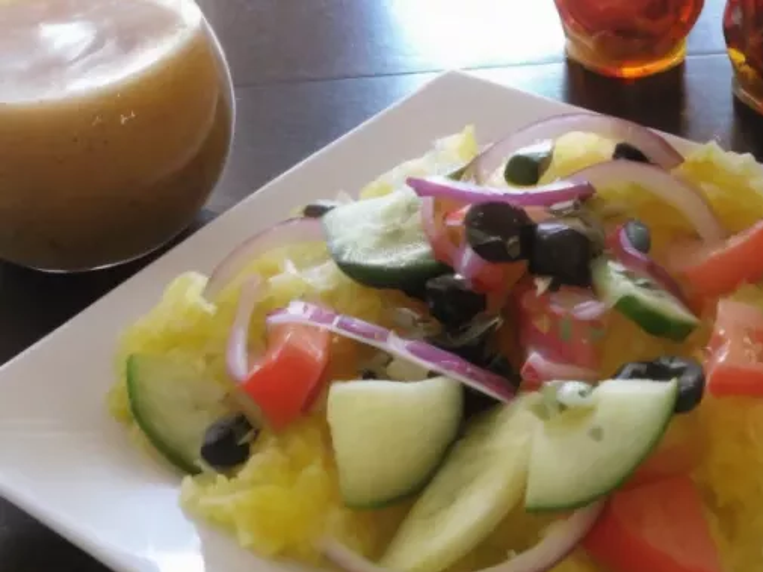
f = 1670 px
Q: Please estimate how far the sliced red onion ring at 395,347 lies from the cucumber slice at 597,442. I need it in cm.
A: approx 6.9 centimetres
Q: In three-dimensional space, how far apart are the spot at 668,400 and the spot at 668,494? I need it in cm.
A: About 2.5 centimetres apart.
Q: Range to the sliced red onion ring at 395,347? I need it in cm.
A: Close to 46.0 centimetres.
